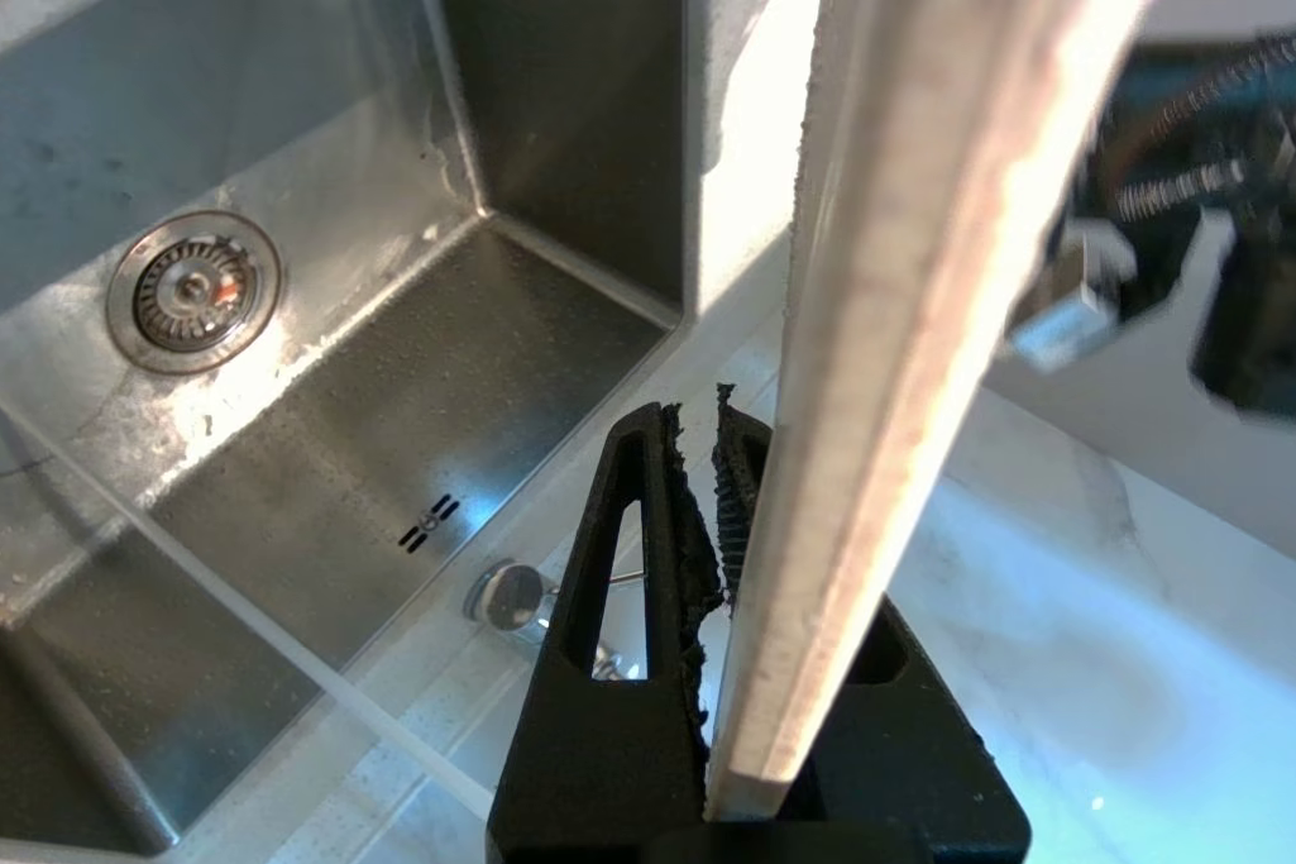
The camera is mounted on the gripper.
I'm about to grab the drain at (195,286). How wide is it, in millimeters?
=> The drain at (195,286): about 115 mm.
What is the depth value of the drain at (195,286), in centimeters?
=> Its depth is about 52.2 cm.
